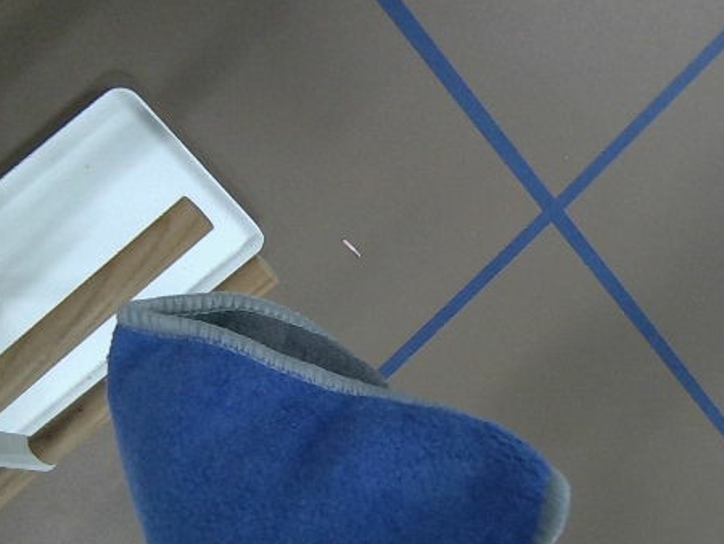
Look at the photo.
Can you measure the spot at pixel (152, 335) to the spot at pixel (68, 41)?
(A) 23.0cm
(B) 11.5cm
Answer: (A)
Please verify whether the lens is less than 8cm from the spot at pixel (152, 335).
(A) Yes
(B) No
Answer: (B)
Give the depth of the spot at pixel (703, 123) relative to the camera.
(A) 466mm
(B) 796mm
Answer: (A)
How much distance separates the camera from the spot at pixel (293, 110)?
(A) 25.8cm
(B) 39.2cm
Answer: (B)
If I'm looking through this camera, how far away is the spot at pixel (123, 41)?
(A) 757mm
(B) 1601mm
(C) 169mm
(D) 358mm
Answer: (D)
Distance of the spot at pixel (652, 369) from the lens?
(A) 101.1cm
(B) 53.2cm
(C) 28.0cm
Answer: (B)
